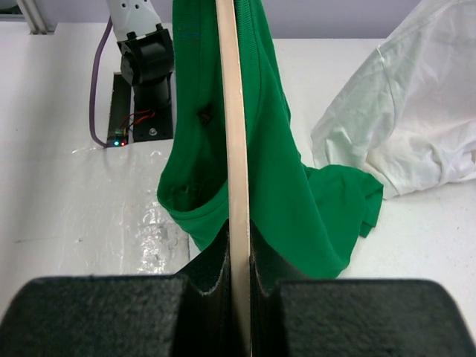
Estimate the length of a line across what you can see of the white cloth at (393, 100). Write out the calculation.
True span ≈ 25.5 cm
Edges: (393, 32), (393, 195)
Span in the image = 195 - 32 = 163 px
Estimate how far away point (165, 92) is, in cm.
53.1
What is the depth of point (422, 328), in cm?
3.1
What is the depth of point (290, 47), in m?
0.752
